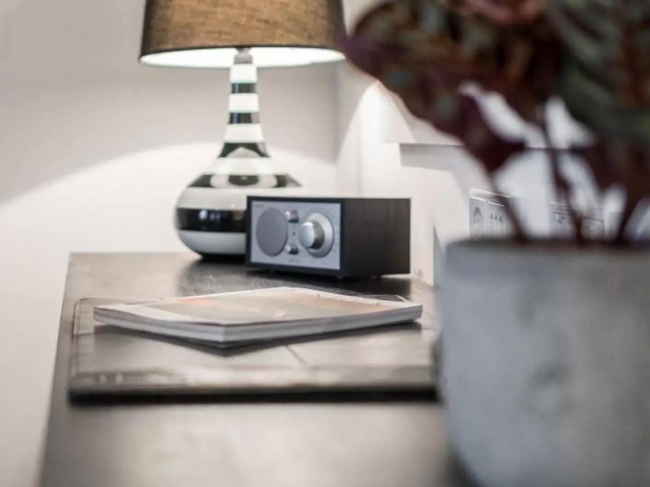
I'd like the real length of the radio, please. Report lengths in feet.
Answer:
It's 0.7 feet long.
